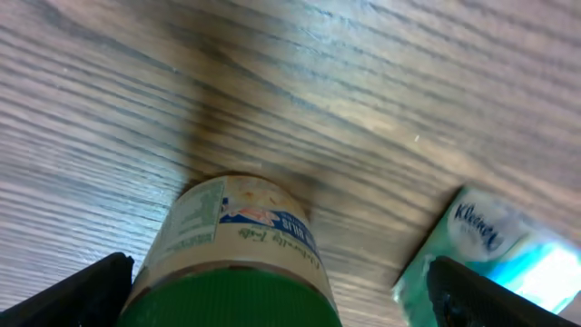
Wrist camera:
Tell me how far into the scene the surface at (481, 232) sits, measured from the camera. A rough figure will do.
5 inches.
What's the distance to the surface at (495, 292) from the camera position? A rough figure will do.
3 inches.
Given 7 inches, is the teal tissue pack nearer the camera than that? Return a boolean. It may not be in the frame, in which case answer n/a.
True
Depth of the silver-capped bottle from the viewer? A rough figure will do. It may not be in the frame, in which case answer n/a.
n/a
